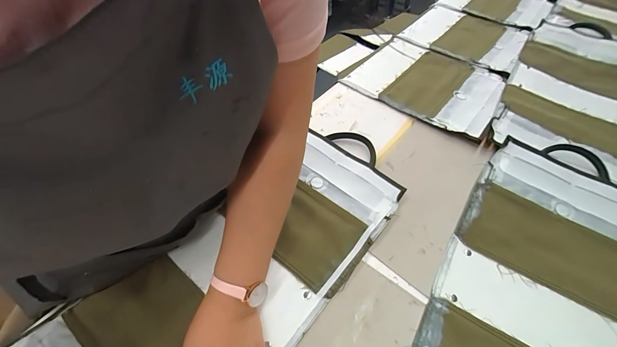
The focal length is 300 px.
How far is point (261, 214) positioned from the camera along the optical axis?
32.2 centimetres

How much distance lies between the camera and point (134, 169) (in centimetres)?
21.4

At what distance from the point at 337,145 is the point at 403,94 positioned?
0.227 m

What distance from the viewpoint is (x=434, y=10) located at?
91.7cm

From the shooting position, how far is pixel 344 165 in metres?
0.509

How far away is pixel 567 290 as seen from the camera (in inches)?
15.79

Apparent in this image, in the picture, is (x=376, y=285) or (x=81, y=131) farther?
(x=376, y=285)

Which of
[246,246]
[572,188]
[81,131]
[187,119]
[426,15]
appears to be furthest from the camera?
[426,15]

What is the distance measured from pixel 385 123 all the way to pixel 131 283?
49.6cm

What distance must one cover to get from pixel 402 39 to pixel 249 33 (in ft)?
2.344

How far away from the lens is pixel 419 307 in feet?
1.261

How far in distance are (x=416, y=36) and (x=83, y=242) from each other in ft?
2.801

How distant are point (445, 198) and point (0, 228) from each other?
1.641ft

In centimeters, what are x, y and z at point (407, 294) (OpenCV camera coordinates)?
(13.0, 15.8, 39.5)

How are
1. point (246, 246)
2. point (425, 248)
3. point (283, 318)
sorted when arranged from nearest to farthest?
point (246, 246)
point (283, 318)
point (425, 248)

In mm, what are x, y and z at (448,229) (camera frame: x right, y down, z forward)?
(206, 83, 444)

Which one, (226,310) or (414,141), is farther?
(414,141)

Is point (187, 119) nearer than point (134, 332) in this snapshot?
Yes

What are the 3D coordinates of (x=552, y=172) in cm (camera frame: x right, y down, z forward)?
(39.6, -0.2, 49.1)

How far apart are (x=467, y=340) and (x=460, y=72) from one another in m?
0.583

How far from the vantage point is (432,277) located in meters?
0.407

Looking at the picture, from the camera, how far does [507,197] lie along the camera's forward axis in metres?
0.479

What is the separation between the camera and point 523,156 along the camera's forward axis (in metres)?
0.502
